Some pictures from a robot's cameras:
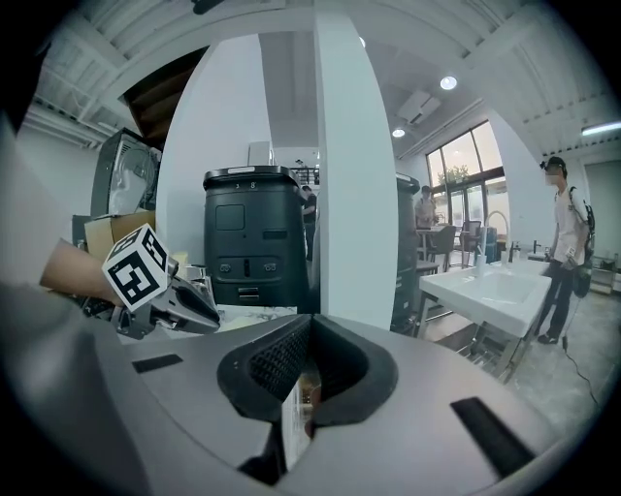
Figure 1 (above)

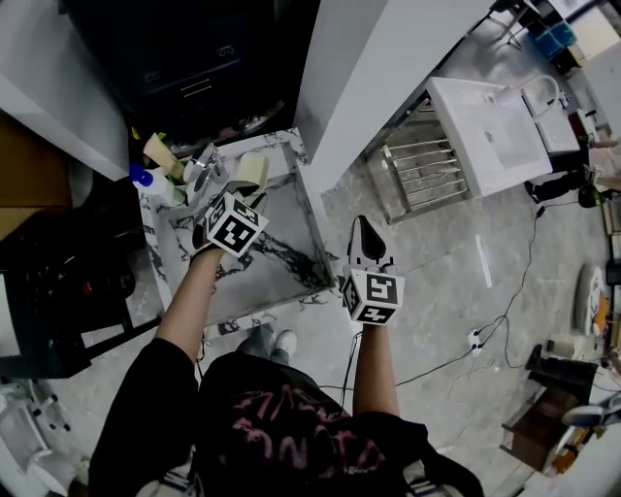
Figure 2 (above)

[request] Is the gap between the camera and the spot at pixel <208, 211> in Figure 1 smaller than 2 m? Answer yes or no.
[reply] yes
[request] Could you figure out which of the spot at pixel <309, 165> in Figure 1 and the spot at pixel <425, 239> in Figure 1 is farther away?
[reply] the spot at pixel <309, 165> in Figure 1
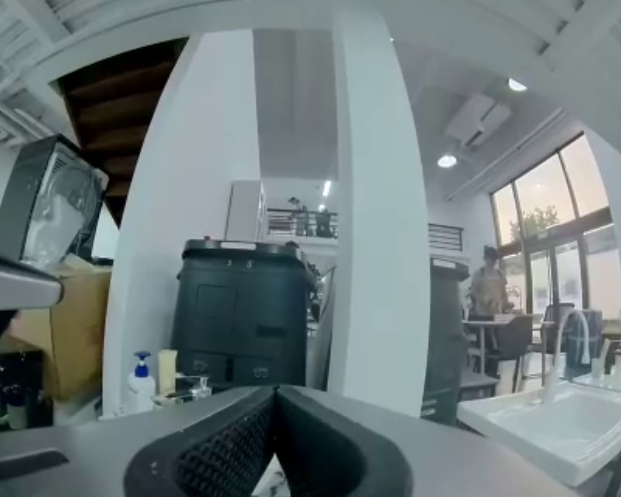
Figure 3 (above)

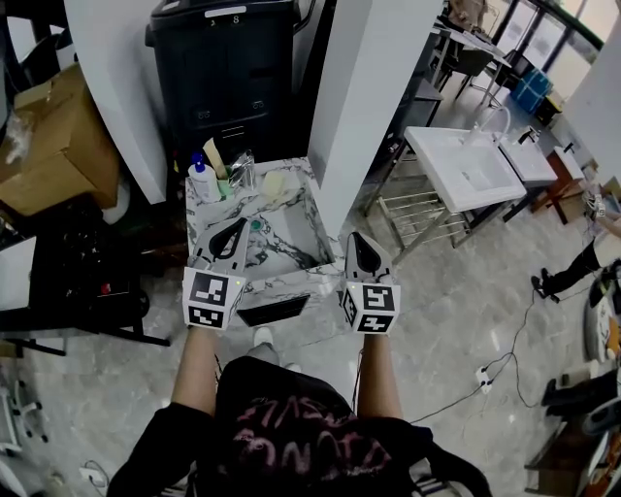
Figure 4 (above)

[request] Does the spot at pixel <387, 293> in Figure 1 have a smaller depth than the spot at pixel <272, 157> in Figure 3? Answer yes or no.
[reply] yes
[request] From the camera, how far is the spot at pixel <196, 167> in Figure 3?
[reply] 1.31 m
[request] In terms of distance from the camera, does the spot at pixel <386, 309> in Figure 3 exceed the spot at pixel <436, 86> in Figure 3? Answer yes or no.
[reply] no
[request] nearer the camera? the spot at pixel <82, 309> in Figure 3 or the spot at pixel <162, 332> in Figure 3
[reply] the spot at pixel <82, 309> in Figure 3
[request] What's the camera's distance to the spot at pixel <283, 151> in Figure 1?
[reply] 4.59 m
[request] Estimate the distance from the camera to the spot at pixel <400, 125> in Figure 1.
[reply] 3.89 m
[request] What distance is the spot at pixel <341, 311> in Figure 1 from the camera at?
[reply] 0.40 m
